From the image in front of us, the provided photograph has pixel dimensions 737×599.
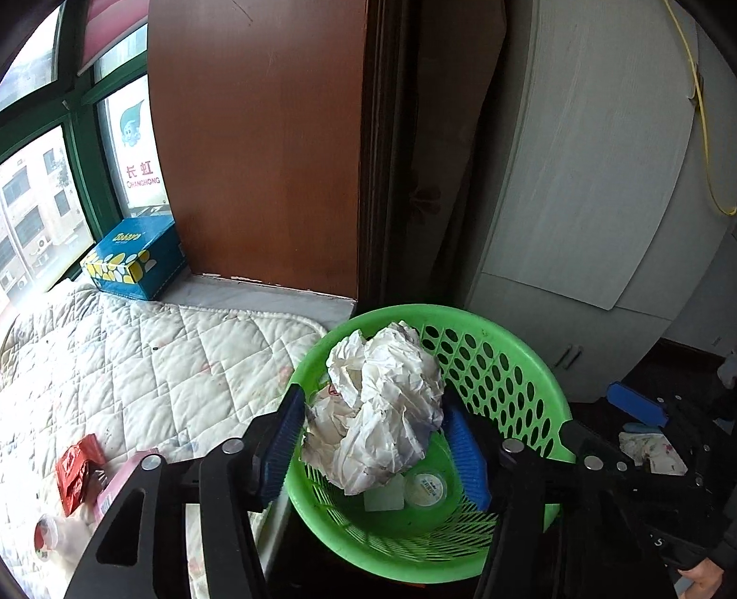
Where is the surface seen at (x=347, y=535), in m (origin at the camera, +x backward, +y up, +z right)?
(-0.157, -0.166, -0.015)

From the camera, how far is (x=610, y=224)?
416 millimetres

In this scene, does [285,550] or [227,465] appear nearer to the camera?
[227,465]

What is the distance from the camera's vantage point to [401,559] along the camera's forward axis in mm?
146

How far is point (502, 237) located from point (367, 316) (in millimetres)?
371

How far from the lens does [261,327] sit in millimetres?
356

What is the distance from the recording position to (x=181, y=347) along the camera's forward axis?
326mm

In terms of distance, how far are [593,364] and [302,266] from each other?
2.844 ft

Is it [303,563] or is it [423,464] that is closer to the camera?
[303,563]

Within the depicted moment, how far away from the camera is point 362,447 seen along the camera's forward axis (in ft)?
0.318

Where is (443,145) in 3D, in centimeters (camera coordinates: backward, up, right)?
(-51.7, 31.1, 14.8)

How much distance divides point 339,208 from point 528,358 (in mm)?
264

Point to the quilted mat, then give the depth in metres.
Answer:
(134,364), 0.300 metres

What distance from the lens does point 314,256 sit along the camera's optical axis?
369 mm

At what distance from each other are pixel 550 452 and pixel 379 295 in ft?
1.145

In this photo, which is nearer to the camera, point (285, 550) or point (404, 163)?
point (285, 550)

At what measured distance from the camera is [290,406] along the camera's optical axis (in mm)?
100

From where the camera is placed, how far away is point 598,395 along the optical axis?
30.73 inches
